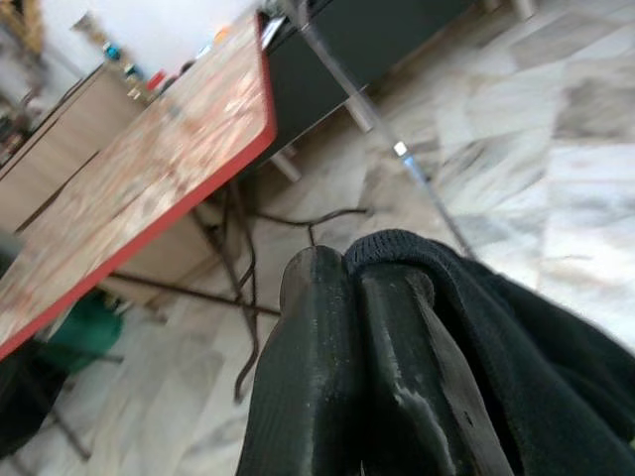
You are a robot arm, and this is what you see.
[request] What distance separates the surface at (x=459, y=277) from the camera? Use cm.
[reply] Approx. 8.9 centimeters
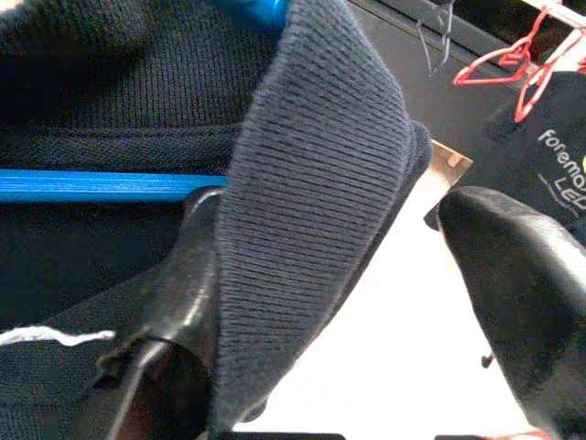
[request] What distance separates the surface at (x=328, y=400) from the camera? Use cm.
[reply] Approx. 83.8 centimeters
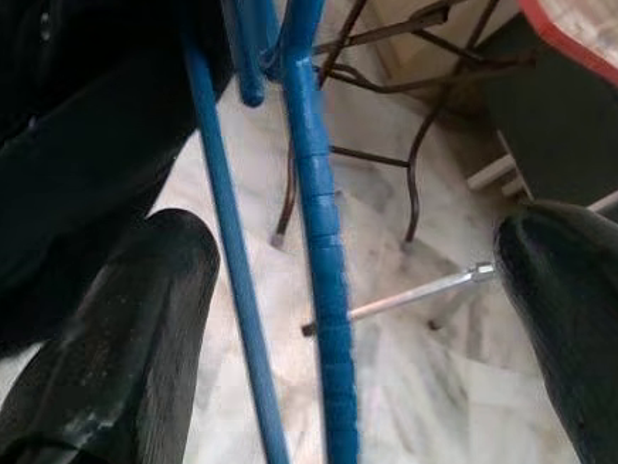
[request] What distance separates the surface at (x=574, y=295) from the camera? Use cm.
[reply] Approx. 7.8 centimeters
